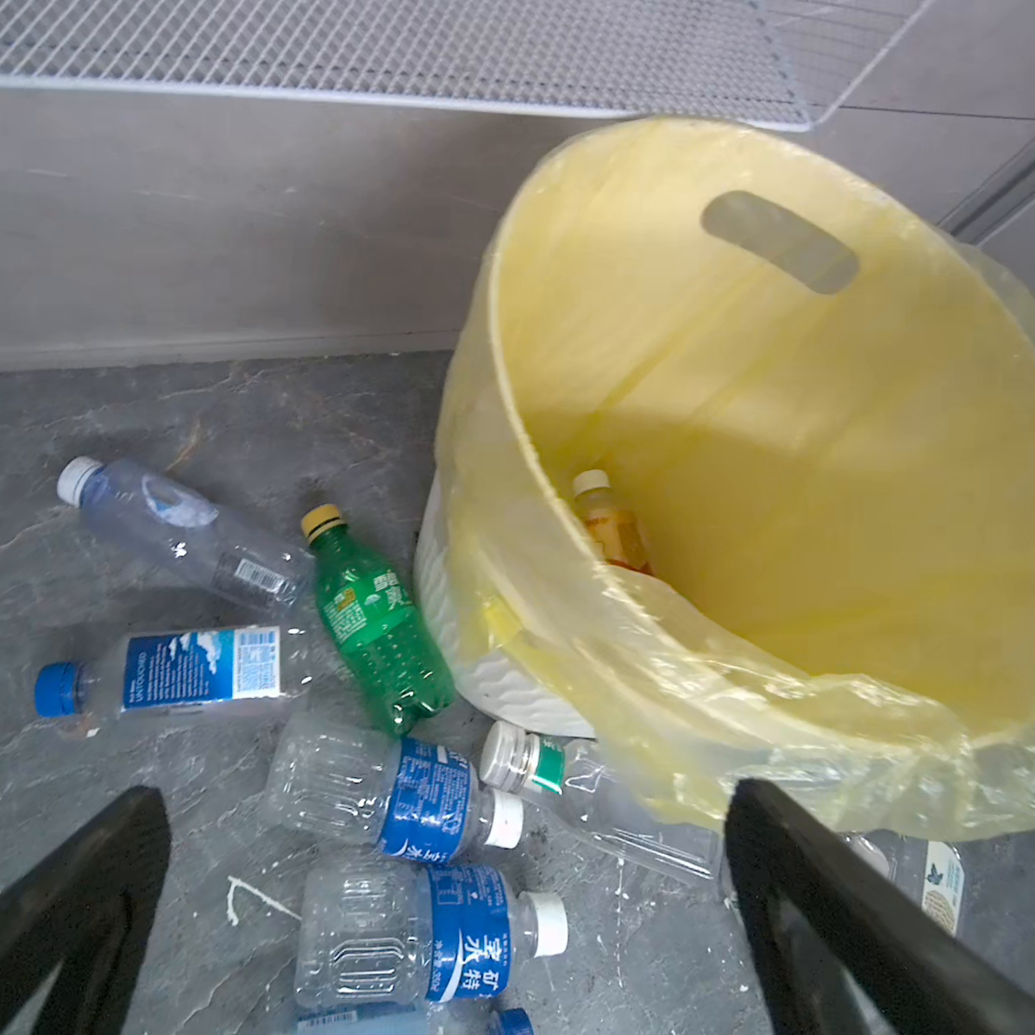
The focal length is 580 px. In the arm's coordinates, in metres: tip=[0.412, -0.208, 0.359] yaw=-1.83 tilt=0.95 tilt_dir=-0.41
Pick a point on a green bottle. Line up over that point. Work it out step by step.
Green bottle: pixel (379, 628)
Spot straight below the gripper: (346, 809)
Offset right in the image ≈ 0.014 m
Offset up in the image ≈ 0.102 m
Image right, in the arm's axes = (cos(yaw), sin(yaw)) = (cos(-1.83), sin(-1.83)) = (-0.256, -0.967)
Image up, in the arm's axes = (-sin(yaw), cos(yaw)) = (0.967, -0.256)
Move = offset right × image right + offset up × image up = 0.014 × (-0.256, -0.967) + 0.102 × (0.967, -0.256) = (0.095, -0.040) m
Goal = tip + move = (0.412, -0.208) + (0.095, -0.040) = (0.507, -0.248) m
Distance to move = √(0.095² + (-0.040)²) = 0.103 m
Lined up before the move (within 0.02 m)? 0.103 ≥ 0.02, so no
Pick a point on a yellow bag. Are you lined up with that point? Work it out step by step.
Yellow bag: pixel (878, 762)
Spot straight below the gripper: (346, 809)
Offset right in the image ≈ 0.132 m
Offset up in the image ≈ 0.011 m
Image right, in the arm's axes = (cos(yaw), sin(yaw)) = (cos(-1.83), sin(-1.83)) = (-0.256, -0.967)
Image up, in the arm's axes = (-sin(yaw), cos(yaw)) = (0.967, -0.256)
Move = offset right × image right + offset up × image up = 0.132 × (-0.256, -0.967) + 0.011 × (0.967, -0.256) = (-0.023, -0.130) m
Goal = tip + move = (0.412, -0.208) + (-0.023, -0.130) = (0.389, -0.338) m
Distance to move = √((-0.023)² + (-0.130)²) = 0.132 m
Lined up (within 0.02 m)? 0.132 ≥ 0.02, so no
